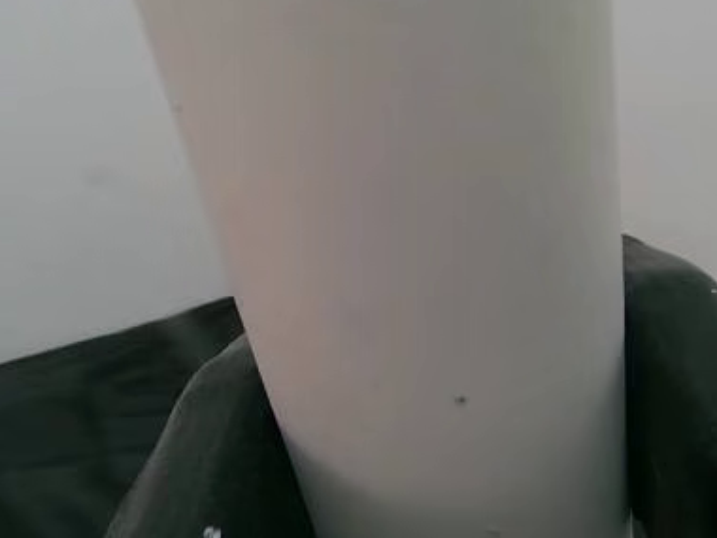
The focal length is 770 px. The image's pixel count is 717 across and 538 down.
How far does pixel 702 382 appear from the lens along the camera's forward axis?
0.06 m

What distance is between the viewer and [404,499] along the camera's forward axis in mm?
67

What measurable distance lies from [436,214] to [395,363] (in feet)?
0.04

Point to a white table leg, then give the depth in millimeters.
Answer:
(399, 189), 56 millimeters

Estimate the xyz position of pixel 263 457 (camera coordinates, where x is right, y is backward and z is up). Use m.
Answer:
(-0.008, -0.067, -0.016)

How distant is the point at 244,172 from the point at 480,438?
0.03 metres

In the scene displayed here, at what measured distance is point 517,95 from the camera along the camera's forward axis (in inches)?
2.20

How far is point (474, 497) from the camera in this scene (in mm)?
66

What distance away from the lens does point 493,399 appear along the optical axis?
0.203 ft

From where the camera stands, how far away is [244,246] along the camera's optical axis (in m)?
0.06

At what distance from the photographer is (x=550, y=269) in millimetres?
60

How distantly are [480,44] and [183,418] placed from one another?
4.2 centimetres

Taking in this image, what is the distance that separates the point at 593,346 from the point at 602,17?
2.7cm

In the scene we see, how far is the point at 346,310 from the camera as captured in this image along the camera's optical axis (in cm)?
6.0

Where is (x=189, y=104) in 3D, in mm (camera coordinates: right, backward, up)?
(-13, -61, 13)
